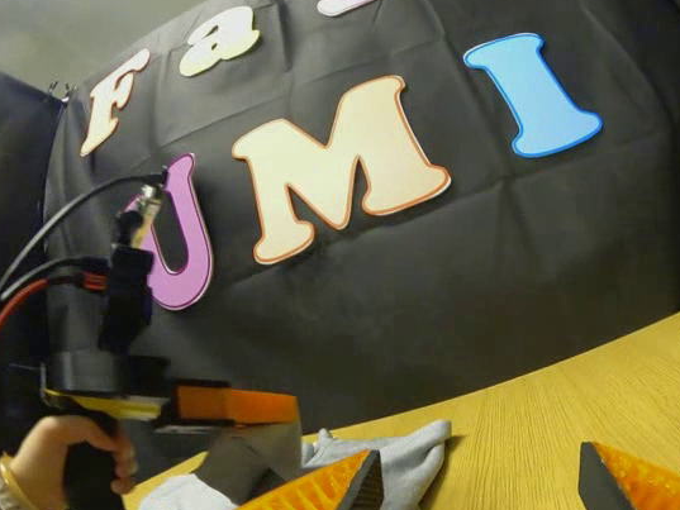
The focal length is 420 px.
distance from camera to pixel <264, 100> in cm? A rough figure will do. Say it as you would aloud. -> Eighty-three centimetres
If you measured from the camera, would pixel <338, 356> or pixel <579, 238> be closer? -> Pixel <579, 238>
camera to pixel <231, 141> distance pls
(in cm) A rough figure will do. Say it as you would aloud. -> Eighty-four centimetres
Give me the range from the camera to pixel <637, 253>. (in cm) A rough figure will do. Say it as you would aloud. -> Fifty-four centimetres
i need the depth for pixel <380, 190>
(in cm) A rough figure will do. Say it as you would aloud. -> Seventy-one centimetres
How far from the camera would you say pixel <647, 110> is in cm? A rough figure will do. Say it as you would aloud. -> Fifty-four centimetres
